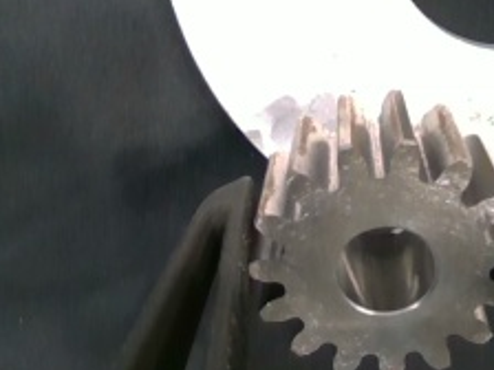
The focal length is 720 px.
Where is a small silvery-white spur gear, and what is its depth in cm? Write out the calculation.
Location: (384, 256)
Edge pixels: (375, 357), (405, 104)
Size in the image = √((405 − 375)² + (357 − 104)²) = 255 px
True size ≈ 4.1 cm
Depth = focal length × true size / size in the image = 720 × 4.1 / 255 = 11.6 cm
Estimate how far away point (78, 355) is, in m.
0.188
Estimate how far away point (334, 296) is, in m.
0.111
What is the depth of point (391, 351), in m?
0.117
